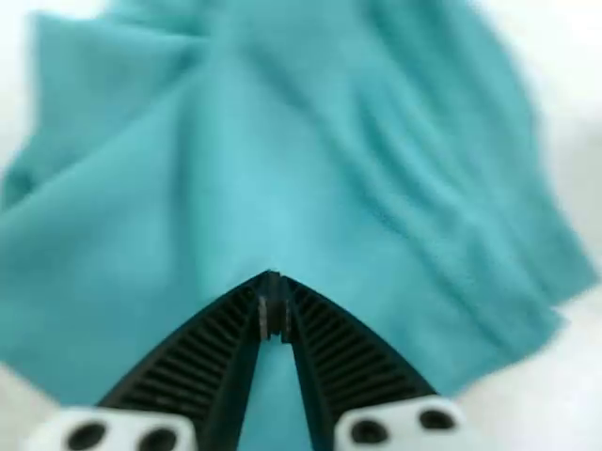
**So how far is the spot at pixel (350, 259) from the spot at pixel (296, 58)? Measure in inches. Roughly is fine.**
3 inches

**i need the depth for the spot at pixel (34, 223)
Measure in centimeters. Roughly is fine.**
14 centimeters

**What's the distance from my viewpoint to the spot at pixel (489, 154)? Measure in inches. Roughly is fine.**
6 inches

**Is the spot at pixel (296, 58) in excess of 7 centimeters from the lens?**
yes

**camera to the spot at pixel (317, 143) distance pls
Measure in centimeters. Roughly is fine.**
14 centimeters

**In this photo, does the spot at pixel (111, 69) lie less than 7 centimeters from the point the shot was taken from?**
no

